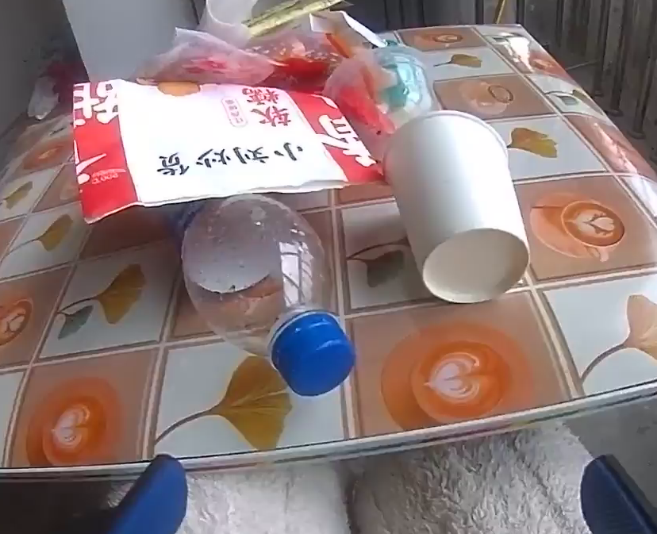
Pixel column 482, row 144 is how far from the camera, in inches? 9.1 inches
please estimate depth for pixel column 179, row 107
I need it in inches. 10.7 inches
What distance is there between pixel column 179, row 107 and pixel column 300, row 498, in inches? 8.9 inches
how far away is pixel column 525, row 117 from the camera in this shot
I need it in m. 0.369 metres
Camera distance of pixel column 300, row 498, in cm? 21.9 centimetres
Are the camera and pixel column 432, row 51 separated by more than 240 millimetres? yes
